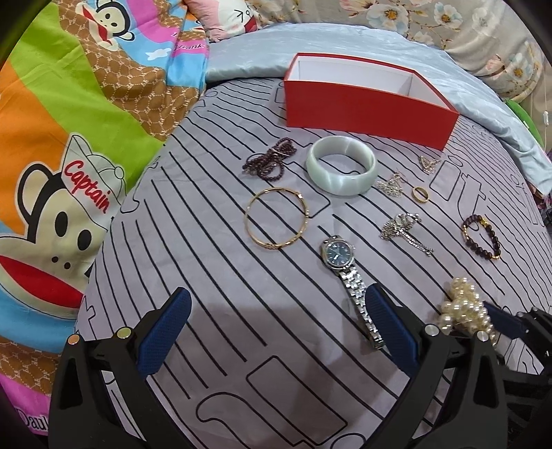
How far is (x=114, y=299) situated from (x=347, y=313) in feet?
0.661

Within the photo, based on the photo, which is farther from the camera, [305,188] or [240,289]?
[305,188]

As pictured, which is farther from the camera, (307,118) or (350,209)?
(307,118)

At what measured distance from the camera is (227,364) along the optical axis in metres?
0.122

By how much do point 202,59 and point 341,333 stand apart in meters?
0.571

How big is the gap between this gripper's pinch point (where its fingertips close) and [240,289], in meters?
0.036

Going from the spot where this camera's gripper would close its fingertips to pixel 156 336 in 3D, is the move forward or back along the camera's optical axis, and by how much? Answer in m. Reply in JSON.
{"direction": "back", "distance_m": 0.061}

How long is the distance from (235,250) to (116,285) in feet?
0.408

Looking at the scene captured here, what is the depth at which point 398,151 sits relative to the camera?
0.707ft

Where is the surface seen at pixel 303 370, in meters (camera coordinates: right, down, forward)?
(0.018, 0.097, 0.117)

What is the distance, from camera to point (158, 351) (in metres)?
0.068

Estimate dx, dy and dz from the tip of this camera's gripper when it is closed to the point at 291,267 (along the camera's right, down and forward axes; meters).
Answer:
(0.012, -0.002, 0.028)

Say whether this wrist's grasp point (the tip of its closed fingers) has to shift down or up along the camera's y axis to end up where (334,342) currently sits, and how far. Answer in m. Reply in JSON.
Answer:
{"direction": "down", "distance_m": 0.046}

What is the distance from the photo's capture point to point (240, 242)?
172 millimetres

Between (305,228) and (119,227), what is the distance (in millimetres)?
200

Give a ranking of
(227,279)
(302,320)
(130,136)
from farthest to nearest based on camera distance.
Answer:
(130,136) > (227,279) > (302,320)

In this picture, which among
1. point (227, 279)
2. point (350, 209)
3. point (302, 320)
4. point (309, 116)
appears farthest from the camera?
point (309, 116)

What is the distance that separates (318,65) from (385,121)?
19.8 cm

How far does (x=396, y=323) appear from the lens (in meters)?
0.073

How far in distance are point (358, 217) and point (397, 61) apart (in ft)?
1.794

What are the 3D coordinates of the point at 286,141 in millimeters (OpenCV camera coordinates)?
(12, -95, 231)

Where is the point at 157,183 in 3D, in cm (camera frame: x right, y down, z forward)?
(-13.6, -4.7, 21.3)

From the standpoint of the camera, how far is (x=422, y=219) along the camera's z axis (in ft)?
0.552

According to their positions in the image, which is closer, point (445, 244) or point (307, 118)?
point (445, 244)

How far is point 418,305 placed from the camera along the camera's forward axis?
0.426 ft

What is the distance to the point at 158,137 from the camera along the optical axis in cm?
34.1

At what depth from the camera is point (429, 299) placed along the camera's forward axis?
13.0cm
